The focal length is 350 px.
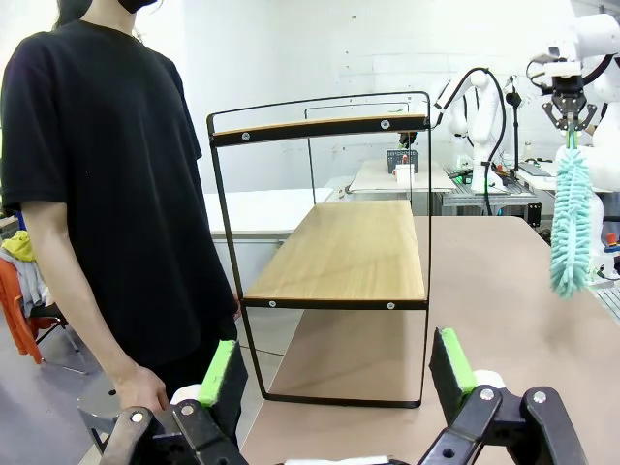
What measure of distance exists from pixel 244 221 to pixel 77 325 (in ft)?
2.909

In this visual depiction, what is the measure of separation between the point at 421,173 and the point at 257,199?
1.137 m

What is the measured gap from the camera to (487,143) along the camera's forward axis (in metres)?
1.731

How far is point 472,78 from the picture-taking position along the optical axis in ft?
5.512

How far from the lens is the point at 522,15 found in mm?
2552

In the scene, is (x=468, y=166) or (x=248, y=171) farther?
(x=248, y=171)

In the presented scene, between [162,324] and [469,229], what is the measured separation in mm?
844

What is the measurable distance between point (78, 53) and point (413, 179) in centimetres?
182.7

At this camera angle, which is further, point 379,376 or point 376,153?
point 376,153

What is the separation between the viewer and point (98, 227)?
1.446 feet

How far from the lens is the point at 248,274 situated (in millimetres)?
2200

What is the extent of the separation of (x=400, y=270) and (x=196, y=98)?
1850 mm

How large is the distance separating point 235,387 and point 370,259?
340 millimetres

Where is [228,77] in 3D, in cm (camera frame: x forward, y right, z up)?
(218.7, -62.8, 120.5)

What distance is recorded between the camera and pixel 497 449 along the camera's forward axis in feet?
1.026

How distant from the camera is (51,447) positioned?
110.5 centimetres

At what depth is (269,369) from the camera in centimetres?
182.4

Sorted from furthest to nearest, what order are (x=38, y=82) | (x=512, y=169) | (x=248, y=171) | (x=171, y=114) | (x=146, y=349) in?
(x=248, y=171) → (x=512, y=169) → (x=171, y=114) → (x=146, y=349) → (x=38, y=82)

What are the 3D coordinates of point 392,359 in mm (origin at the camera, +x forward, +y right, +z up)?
(495, 111, -164)

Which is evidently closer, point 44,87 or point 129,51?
point 44,87

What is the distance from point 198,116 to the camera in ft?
6.072

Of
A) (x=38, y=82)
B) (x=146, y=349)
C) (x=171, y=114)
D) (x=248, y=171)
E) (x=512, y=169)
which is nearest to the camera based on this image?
(x=38, y=82)

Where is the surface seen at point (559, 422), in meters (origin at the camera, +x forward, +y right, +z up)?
(0.073, 0.068, -0.049)
